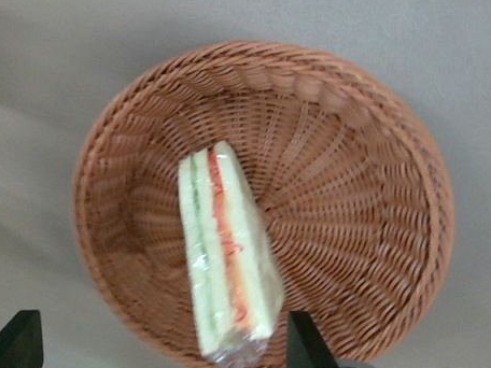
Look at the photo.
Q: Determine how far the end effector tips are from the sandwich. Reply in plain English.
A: 13.1 cm in a straight line.
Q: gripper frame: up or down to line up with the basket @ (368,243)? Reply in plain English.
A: Shift down.
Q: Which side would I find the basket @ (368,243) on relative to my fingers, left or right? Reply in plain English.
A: Right for the basket.
